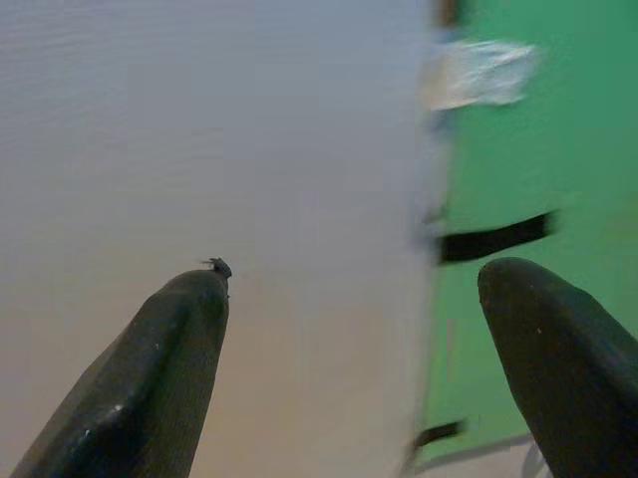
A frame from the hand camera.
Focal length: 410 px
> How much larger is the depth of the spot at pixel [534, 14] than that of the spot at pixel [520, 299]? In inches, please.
3.2
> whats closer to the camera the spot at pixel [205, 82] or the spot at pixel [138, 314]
spot at pixel [138, 314]
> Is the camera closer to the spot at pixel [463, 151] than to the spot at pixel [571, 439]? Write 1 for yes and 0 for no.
0
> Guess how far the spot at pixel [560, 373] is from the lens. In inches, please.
2.7
